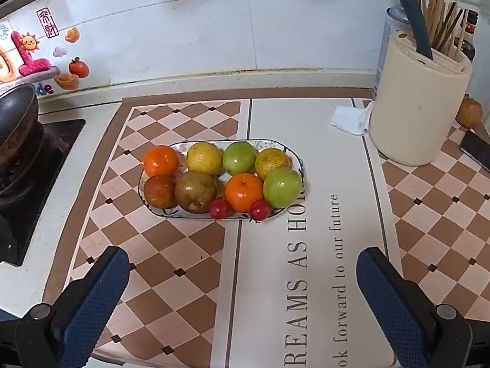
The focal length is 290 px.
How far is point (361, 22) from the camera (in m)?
0.50
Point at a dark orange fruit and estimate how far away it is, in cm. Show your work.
Location: (158, 191)
Edge pixels: (157, 175), (160, 209)
Span in pixels = √((160 - 157)² + (209 - 175)²) = 34 px
Real span ≈ 5.2 cm
Distance = focal length · real span / span in pixels = 290 · 5.2 / 34 = 44.4 cm
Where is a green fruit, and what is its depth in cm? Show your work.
Location: (238, 157)
Edge pixels: (222, 159), (255, 159)
Span in pixels = 255 - 222 = 33 px
Real span ≈ 5.2 cm
Distance = focal length · real span / span in pixels = 290 · 5.2 / 33 = 45.7 cm
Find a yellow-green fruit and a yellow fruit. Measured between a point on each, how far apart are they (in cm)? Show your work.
Yellow-green fruit: pixel (271, 161), depth ≈ 44.1 cm
Yellow fruit: pixel (203, 157), depth ≈ 45.9 cm
Gap across the image ≈ 10.6 cm
Depth gap = 45.9 - 44.1 = 1.8 cm
Total distance = √(gap across the image² + depth gap²) = √(10.6² + 1.8²) = 10.8 cm
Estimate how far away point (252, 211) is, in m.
0.41
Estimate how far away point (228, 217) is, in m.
0.43
